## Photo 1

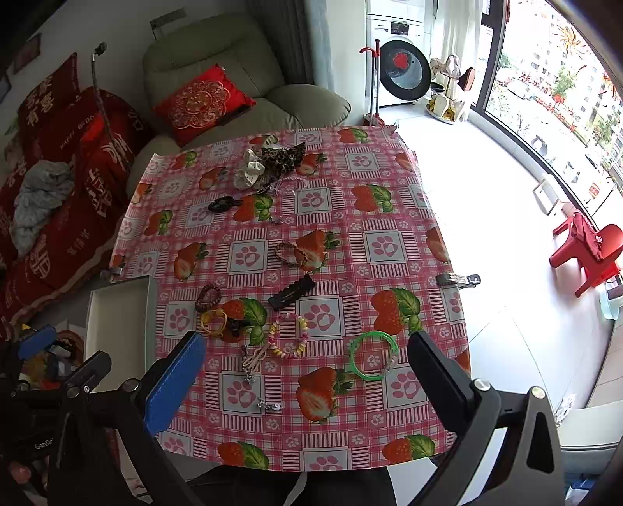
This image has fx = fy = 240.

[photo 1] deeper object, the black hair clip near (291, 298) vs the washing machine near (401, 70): the washing machine
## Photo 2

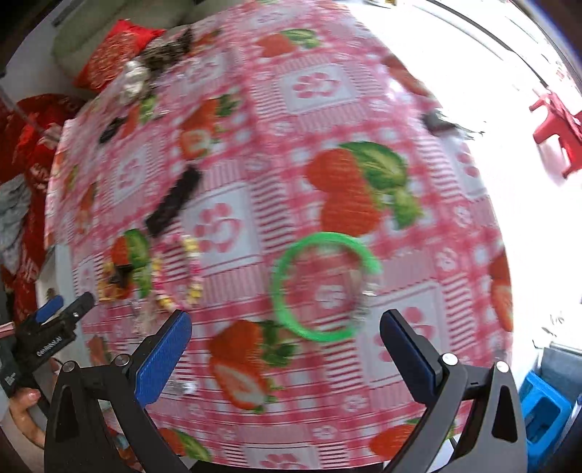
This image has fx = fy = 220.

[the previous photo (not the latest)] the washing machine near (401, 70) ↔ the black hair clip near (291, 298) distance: 197.8 cm
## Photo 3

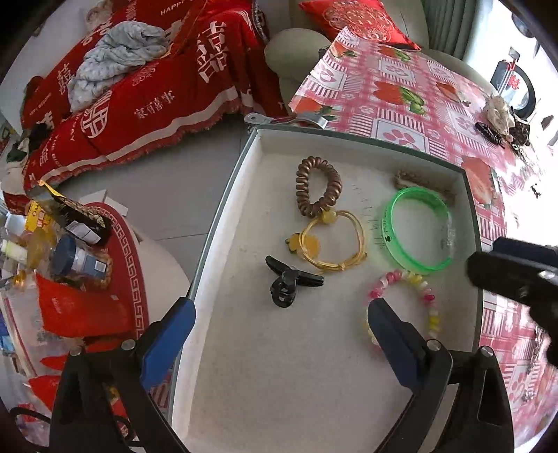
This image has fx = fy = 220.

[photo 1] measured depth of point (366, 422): 29.1 cm
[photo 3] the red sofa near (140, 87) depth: 61.6 cm
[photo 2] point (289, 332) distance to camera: 16.3 cm
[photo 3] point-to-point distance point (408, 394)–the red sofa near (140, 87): 118.1 cm
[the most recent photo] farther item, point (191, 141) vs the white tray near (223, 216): point (191, 141)
